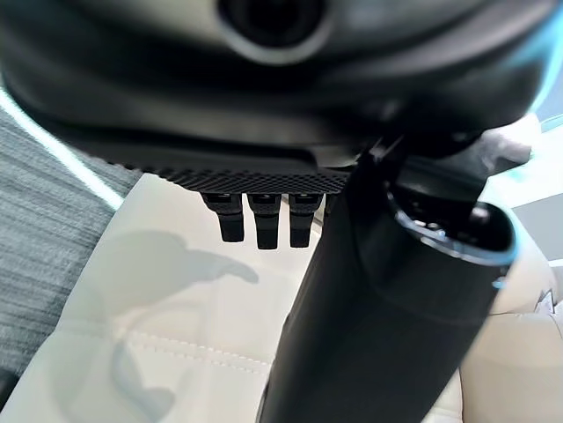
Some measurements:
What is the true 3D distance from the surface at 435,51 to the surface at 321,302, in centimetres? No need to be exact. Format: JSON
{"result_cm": 7}
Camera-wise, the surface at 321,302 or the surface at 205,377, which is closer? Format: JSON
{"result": "surface at 321,302"}
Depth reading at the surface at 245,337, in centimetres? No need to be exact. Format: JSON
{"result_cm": 24}
